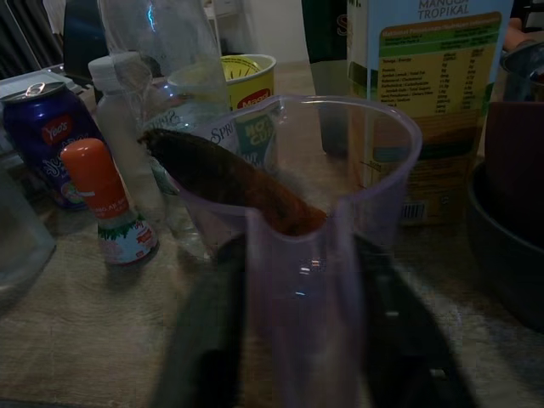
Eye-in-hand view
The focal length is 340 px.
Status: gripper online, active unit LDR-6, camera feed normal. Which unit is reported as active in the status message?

LDR-6

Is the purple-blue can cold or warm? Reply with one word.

Unknown

Depth estimate for the orange cap @ <106, 200>, please. Reply in plain English.

The orange cap @ <106, 200> lies at roughly 9.4in from the camera.

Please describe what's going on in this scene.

A see-through plastic jug is in front of the camera, with dark gripper fingers on either side of its handle. Behind it, a can, bottles, a tub and a tall carton stand on a wood-look table. The room is dimly lit.

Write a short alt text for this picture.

A clear plastic jug held above a cluttered wooden table with drink containers on it.

